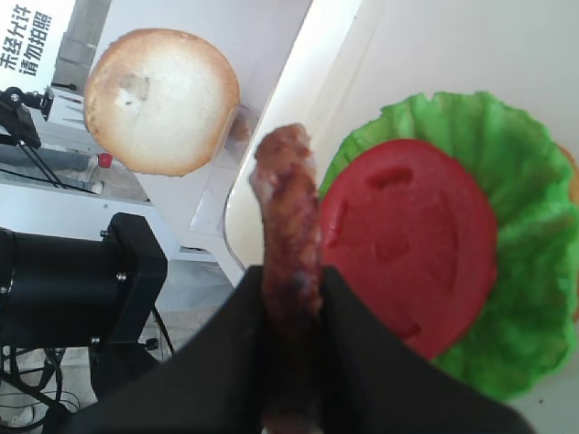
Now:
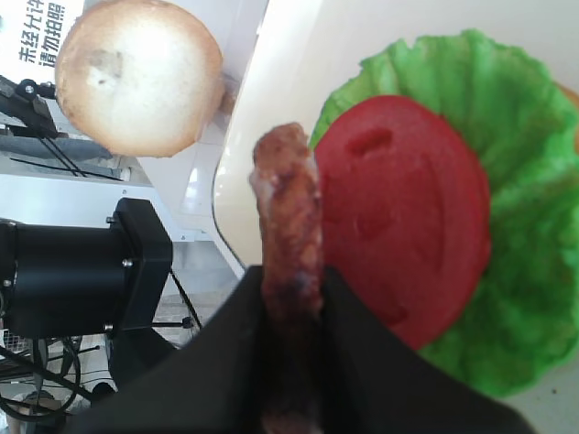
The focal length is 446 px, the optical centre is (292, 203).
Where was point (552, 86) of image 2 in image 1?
[552, 145]
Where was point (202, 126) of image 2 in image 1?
[214, 150]
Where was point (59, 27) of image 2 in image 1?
[43, 37]
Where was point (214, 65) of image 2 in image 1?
[232, 95]
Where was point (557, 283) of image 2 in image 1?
[552, 305]
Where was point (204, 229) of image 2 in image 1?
[206, 247]
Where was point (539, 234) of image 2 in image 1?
[537, 265]
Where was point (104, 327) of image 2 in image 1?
[91, 340]
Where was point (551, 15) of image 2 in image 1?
[547, 84]
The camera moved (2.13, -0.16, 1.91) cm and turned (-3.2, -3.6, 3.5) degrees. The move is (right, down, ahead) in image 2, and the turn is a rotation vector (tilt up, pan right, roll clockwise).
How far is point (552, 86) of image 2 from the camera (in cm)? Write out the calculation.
Same point in image 1: (552, 145)
Lens distortion: small
Without the rotation = (552, 145) rotated by (3.2, 3.6, -3.5) degrees = (589, 99)
Shift in x = 589 − 552 = 37 px
Pixels from centre = 589 − 292 = 297 px
Depth = (focal length × move right − pixels from centre × move ahead) ÷ shift = (446 × 2.13 − 297 × 1.91) ÷ 37 = (949.98 − 567.27) ÷ 37 = 382.71 ÷ 37 = 10.3 cm
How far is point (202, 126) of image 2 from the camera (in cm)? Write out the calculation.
Same point in image 1: (214, 150)
Lens distortion: small
Without the rotation = (214, 150) rotated by (3.2, 3.6, -3.5) degrees = (238, 129)
Shift in x = 238 − 202 = 36 px
Pixels from centre = 238 − 292 = -54 px
Depth = (focal length × move right − pixels from centre × move ahead) ÷ shift = (446 × 2.13 − (-54) × 1.91) ÷ 36 = (949.98 − (-103.14)) ÷ 36 = 1053.12 ÷ 36 = 29.3 cm
